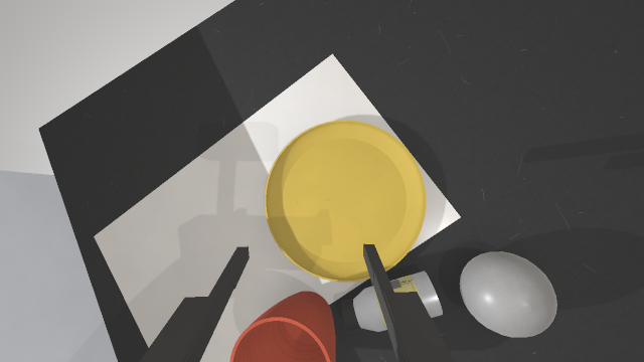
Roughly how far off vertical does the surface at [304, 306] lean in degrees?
6
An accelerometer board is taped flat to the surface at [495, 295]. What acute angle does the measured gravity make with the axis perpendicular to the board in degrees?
36
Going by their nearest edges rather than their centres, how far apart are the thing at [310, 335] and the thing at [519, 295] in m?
0.128
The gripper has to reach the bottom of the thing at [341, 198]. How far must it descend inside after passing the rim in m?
0.012
